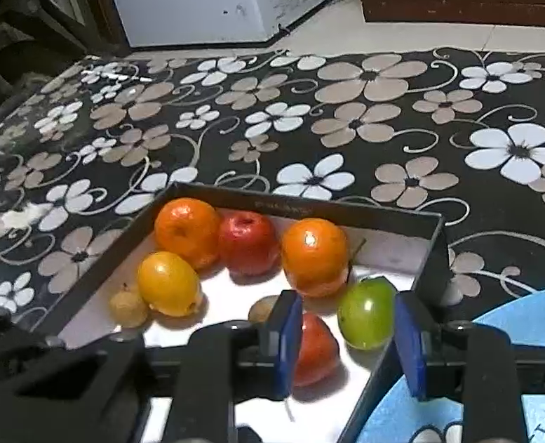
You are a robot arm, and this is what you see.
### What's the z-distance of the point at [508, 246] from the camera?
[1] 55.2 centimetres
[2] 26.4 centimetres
[2]

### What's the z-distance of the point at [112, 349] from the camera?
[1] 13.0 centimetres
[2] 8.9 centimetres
[2]

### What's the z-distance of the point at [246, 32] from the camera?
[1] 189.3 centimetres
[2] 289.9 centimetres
[1]

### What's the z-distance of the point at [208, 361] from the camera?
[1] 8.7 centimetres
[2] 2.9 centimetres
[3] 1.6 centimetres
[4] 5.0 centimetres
[1]

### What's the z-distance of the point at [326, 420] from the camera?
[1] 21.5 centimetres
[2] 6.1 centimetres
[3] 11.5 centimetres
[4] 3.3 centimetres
[1]

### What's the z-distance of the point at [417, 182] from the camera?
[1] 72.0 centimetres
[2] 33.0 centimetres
[2]

